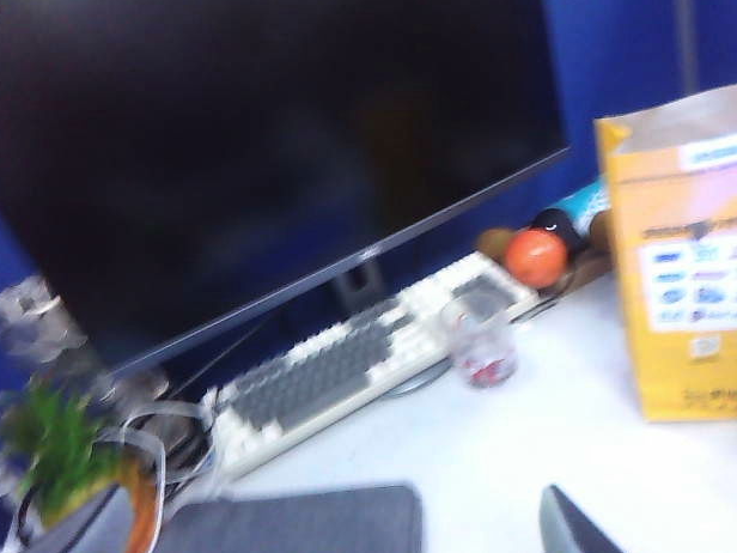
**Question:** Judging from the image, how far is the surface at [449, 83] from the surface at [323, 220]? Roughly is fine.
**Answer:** About 8 inches, straight-line.

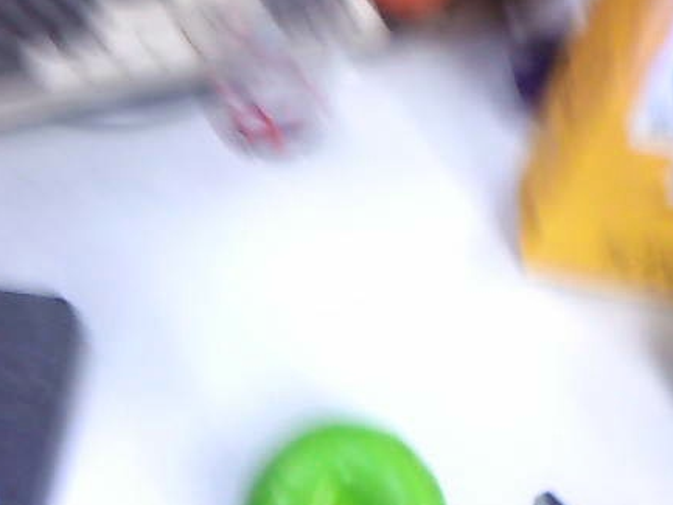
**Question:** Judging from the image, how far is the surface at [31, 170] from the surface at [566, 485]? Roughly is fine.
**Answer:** About 13 inches, straight-line.

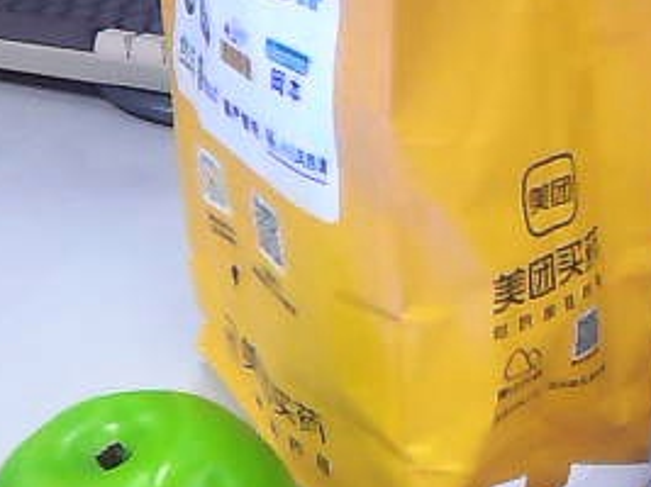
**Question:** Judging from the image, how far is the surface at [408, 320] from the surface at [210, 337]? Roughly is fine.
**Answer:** About 6 inches, straight-line.

